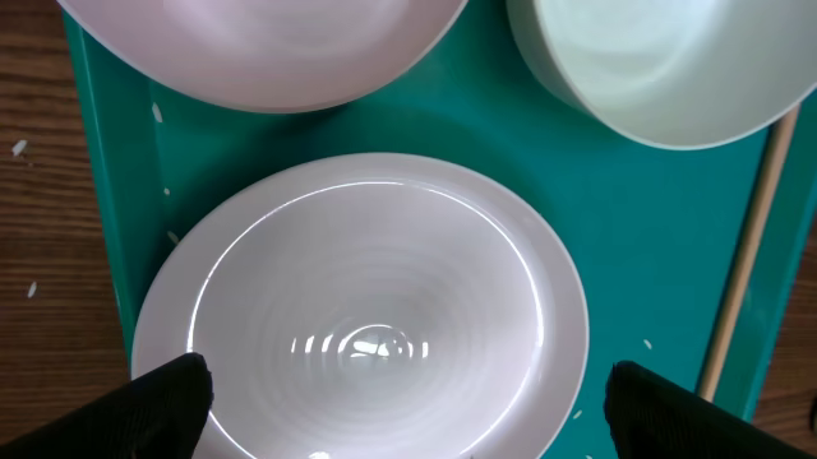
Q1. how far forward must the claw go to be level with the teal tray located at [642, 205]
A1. 10.9 cm

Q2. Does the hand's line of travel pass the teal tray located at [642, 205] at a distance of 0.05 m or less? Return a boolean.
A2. false

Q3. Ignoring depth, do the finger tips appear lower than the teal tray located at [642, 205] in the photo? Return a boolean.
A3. true

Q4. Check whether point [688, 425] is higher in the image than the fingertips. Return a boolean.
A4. false

